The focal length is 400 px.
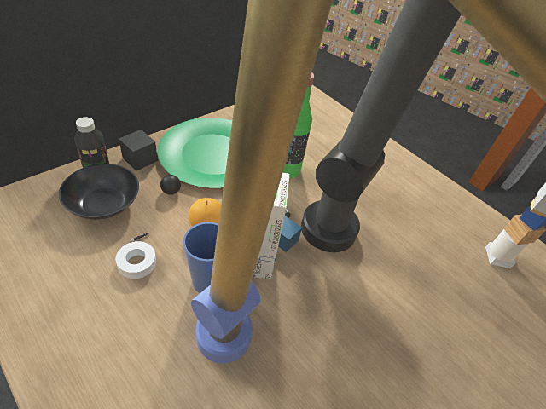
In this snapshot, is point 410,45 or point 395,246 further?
point 395,246

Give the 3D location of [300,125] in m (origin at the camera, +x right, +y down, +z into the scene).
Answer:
(0.053, -0.152, 0.776)

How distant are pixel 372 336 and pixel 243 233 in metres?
0.378

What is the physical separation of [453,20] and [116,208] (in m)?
0.621

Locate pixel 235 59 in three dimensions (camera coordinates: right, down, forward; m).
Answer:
(-0.124, -0.488, 1.348)

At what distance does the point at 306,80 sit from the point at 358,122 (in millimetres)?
329

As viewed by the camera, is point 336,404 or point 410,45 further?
point 336,404

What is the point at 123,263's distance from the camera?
660 millimetres

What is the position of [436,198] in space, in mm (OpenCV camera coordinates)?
(361, -12, 887)

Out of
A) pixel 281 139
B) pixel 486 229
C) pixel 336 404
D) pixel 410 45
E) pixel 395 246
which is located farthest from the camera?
pixel 486 229

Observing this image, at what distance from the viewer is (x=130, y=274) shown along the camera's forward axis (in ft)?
2.152

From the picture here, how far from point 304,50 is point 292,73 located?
0.016 meters

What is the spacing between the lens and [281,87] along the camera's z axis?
25.4 cm

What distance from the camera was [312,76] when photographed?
2.385 feet

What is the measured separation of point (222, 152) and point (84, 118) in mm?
286

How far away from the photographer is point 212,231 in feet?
2.063

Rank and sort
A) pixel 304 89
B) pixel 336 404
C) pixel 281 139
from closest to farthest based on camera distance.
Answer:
pixel 304 89 → pixel 281 139 → pixel 336 404

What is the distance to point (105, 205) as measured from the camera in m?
0.758

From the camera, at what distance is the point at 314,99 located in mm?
1106

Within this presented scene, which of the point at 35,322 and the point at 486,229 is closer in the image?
the point at 35,322

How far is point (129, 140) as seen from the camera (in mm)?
820

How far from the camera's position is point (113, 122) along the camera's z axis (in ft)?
3.895

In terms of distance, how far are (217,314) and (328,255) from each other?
30.7 cm
